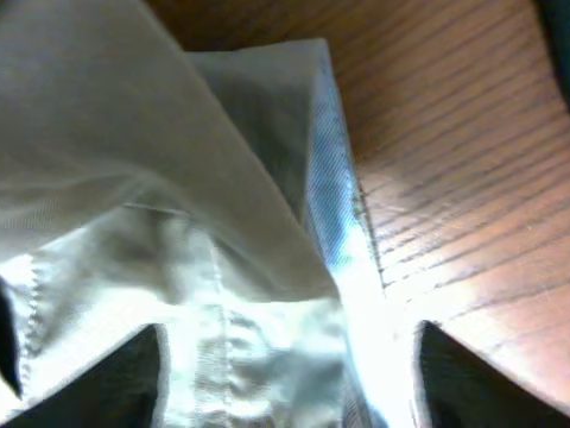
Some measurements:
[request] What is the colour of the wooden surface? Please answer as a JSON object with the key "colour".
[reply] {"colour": "brown"}
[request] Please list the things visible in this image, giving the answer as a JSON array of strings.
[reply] ["grey fabric", "light blue fabric", "wooden surface", "dark gripper fingers"]
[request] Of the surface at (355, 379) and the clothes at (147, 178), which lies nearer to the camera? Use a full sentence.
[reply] The nearer to the camera, of the surface at (355, 379) and the clothes at (147, 178), is the clothes at (147, 178).
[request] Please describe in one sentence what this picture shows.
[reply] The picture shows a close, blurry view of folded grey and light blue fabric lying on a brown wooden surface, with dark gripper fingers at the lower edge.
